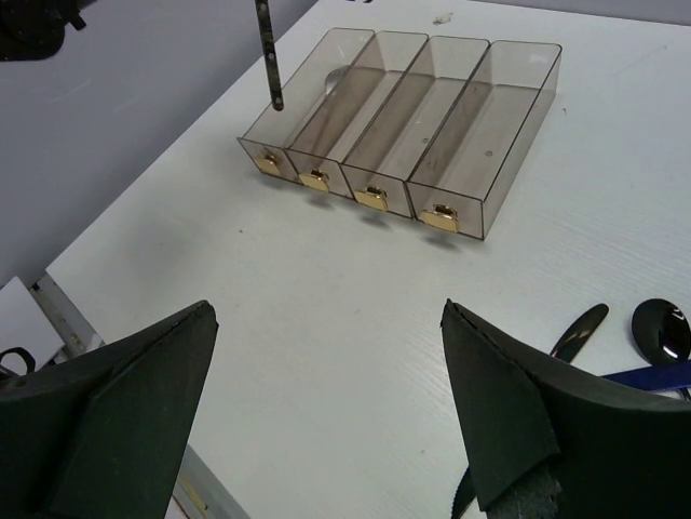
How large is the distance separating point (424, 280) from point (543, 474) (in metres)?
0.353

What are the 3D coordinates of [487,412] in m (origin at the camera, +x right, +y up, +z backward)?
(0.035, -0.036, -0.104)

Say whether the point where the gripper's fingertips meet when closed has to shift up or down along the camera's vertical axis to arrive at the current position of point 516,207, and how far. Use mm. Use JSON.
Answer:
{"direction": "up", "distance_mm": 77}

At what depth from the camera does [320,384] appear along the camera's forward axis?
0.404m

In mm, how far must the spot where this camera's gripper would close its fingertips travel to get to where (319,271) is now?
321

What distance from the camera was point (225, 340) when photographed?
461 millimetres

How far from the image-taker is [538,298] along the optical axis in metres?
0.382

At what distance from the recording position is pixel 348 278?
45.4cm

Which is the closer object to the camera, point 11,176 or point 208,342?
point 208,342

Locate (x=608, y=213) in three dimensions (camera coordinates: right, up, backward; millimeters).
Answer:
(252, 50, -401)

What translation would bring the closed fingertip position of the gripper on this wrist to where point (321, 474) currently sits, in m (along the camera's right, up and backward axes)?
(-0.015, -0.162, -0.213)

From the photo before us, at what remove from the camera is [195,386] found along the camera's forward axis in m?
0.131

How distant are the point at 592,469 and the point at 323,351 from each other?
36.7cm

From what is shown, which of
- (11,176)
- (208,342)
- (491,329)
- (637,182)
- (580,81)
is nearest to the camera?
(491,329)

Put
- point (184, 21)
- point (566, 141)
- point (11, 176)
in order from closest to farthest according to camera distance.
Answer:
point (566, 141) < point (11, 176) < point (184, 21)

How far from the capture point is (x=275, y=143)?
0.580m

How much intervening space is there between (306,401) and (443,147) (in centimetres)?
30.4

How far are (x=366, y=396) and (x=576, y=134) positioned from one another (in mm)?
357

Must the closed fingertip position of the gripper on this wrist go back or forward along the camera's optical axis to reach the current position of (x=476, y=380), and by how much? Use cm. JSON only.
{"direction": "back", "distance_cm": 3.7}

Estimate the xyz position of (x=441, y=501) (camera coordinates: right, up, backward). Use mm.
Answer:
(74, -183, -326)

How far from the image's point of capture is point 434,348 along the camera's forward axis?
0.387 metres

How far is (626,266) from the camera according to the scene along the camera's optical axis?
372 mm

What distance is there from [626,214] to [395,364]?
26.0cm

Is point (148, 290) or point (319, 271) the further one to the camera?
point (148, 290)

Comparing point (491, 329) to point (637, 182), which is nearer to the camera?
point (491, 329)

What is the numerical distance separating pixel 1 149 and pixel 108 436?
0.651m

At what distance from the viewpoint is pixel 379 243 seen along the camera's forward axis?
46.3 centimetres
